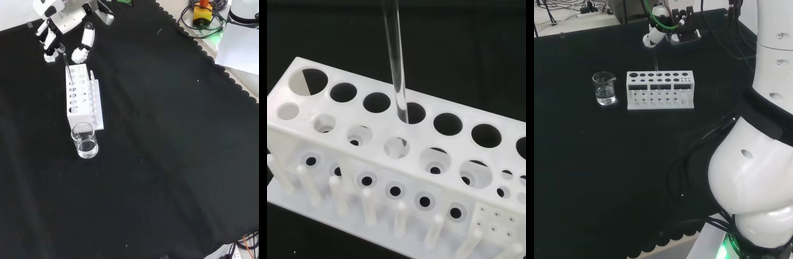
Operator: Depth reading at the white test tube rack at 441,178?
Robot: 21.9 cm
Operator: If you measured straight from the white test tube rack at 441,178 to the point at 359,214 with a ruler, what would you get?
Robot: 10.4 cm
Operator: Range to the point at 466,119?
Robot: 24.5 cm
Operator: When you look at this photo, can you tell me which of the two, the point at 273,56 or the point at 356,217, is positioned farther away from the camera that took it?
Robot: The point at 273,56
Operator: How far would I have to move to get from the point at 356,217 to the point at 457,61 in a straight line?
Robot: 22.1 cm
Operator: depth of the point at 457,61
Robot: 39.8 cm
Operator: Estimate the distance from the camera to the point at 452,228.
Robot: 28.3 cm
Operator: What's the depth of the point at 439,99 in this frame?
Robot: 25.5 cm
